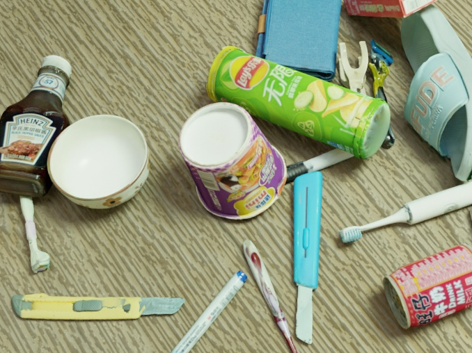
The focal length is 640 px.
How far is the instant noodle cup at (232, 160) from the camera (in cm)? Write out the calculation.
Opposite edges: (211, 103), (256, 215)
Actual span across the line of sight: about 13.6 cm
Span in the image = sqrt((256 - 211)^2 + (215 - 103)^2) = 121 px
Depth = focal length * actual span / span in the image = 640 * 13.6 / 121 = 71.9 cm
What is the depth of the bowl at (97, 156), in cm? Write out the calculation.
Opposite edges: (47, 161), (148, 161)
Actual span across the line of sight: about 11.9 cm
Span in the image = 148 - 47 = 101 px
Depth = focal length * actual span / span in the image = 640 * 11.9 / 101 = 75.4 cm
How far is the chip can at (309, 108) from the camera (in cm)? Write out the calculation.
Opposite edges: (210, 66), (386, 135)
Actual span across the line of sight: about 22.2 cm
Span in the image = sqrt((386 - 210)^2 + (135 - 66)^2) = 189 px
Depth = focal length * actual span / span in the image = 640 * 22.2 / 189 = 75.2 cm
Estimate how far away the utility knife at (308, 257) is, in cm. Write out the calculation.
Opposite edges: (307, 172), (307, 344)
Actual span across the line of sight: about 19.3 cm
Span in the image = 344 - 172 = 172 px
Depth = focal length * actual span / span in the image = 640 * 19.3 / 172 = 71.8 cm
